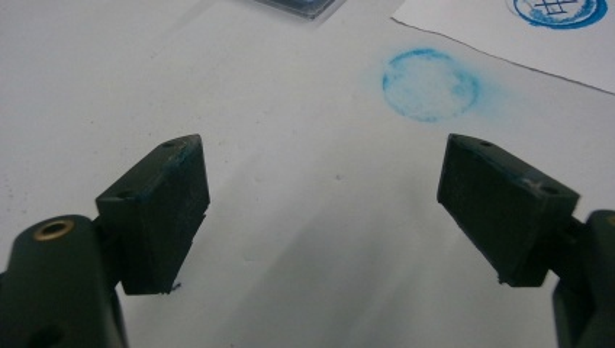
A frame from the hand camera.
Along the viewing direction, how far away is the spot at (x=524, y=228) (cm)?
7.0
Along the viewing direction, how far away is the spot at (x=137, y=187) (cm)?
7.0
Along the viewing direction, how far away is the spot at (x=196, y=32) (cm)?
20.7
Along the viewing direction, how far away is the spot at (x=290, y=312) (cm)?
11.3
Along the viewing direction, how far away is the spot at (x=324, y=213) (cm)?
13.0
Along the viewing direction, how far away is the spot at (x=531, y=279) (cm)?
7.4
